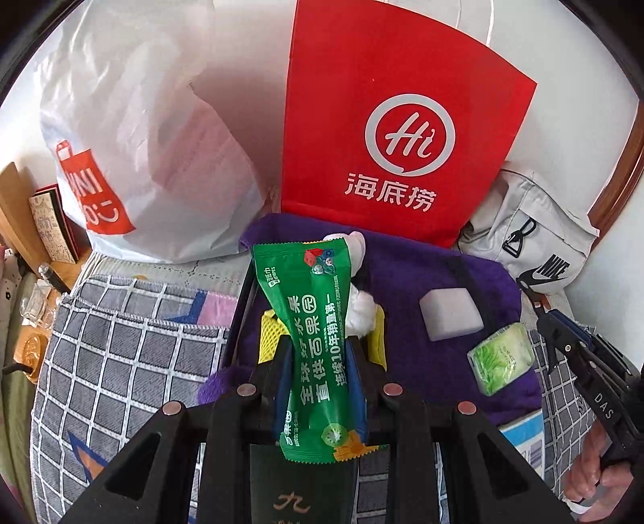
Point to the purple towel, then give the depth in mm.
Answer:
(455, 261), 277 mm

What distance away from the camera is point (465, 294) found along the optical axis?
24.6cm

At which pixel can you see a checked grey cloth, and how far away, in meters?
(121, 343), 0.188 meters

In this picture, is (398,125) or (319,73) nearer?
(319,73)

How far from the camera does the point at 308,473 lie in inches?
6.12

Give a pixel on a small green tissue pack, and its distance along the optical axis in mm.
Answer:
[501, 359], 199 mm

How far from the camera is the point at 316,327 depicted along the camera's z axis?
113 mm

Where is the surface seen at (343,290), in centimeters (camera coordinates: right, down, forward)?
(1.3, 0.5, 12.4)

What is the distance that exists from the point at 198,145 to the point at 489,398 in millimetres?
375

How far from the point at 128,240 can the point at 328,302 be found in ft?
0.643

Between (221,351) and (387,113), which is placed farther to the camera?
(221,351)

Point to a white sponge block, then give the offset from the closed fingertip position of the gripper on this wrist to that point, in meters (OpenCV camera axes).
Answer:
[451, 315], offset (0.138, 0.001, 0.099)

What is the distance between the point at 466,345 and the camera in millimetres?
241

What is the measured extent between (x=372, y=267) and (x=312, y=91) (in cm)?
19.5

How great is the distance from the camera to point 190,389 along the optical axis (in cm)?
18.0

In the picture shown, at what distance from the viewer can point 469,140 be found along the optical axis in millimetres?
173

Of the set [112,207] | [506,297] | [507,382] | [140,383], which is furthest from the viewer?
[506,297]

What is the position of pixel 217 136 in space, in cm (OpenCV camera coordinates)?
(-8.6, -12.2, 17.3)

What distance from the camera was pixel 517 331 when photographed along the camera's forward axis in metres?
0.203

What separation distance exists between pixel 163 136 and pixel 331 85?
0.434 ft

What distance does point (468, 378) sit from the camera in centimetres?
21.8
